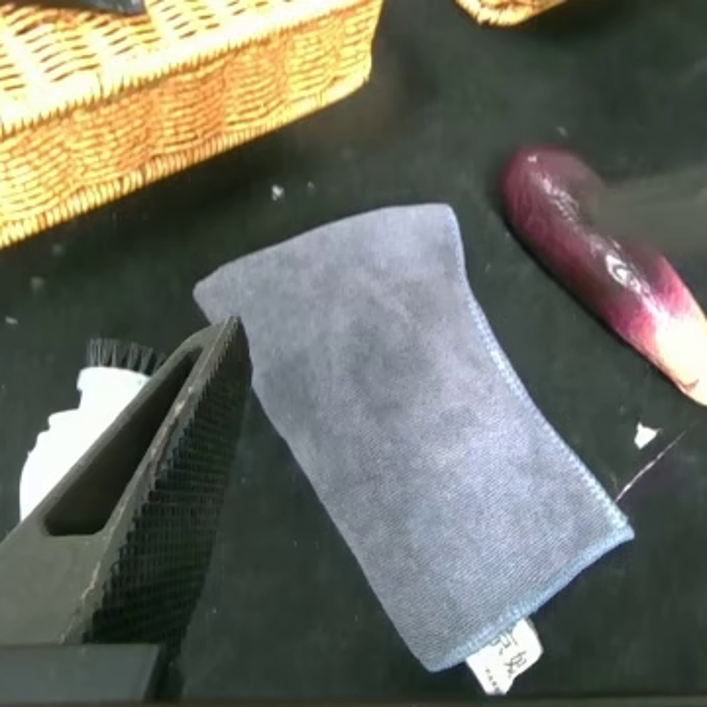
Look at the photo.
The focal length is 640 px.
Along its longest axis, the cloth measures 17 cm.
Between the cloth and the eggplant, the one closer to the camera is the cloth.
